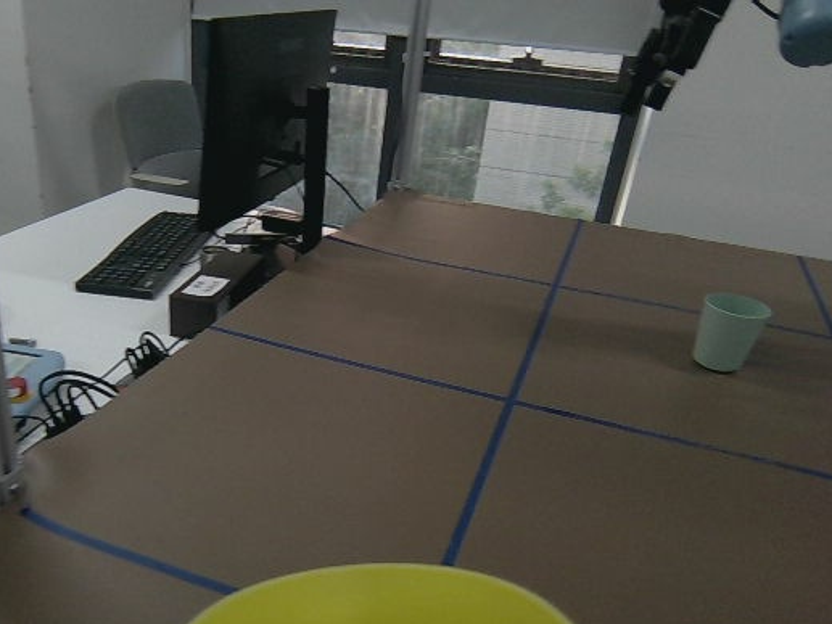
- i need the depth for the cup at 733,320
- Approximately 0.916 m.
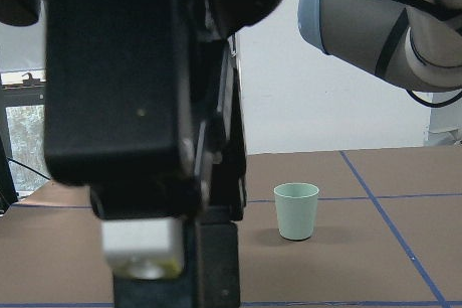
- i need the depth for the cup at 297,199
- Approximately 0.777 m.
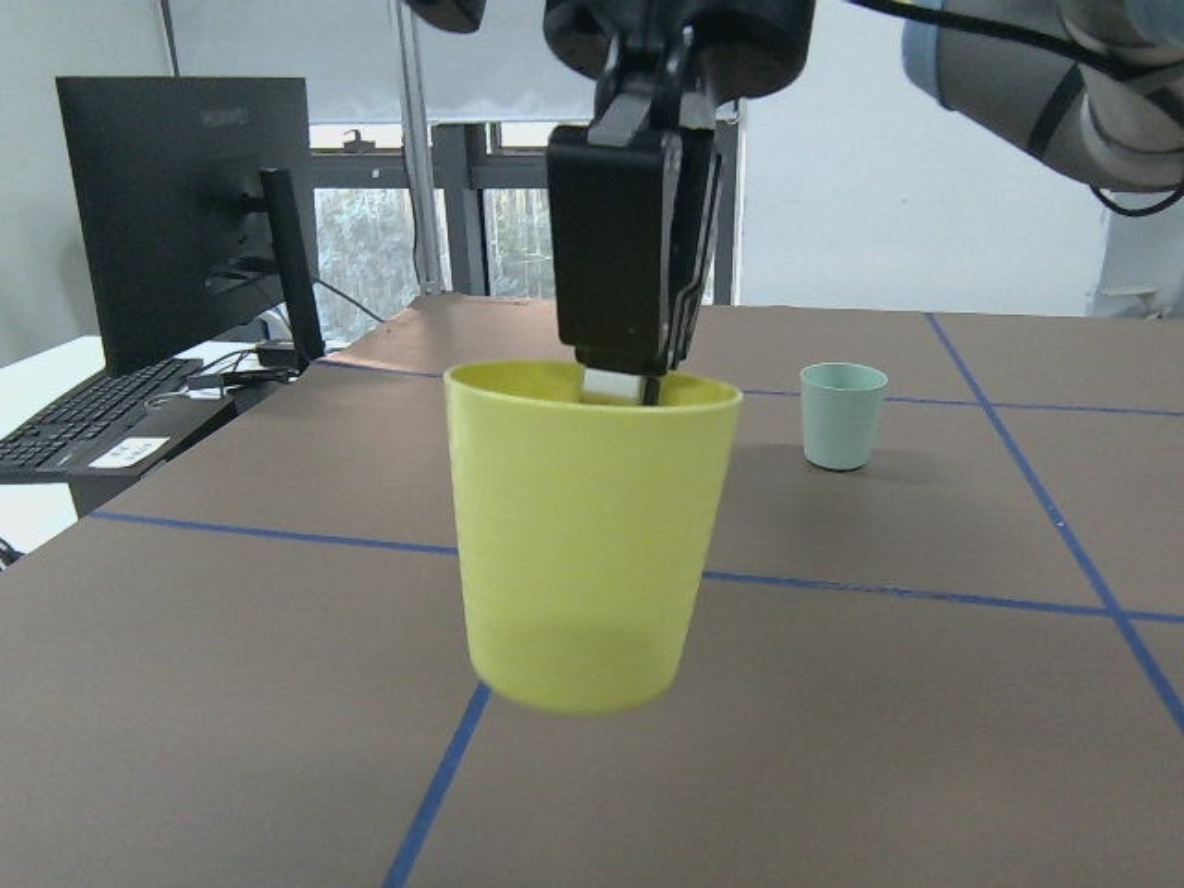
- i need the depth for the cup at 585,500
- Approximately 0.216 m.
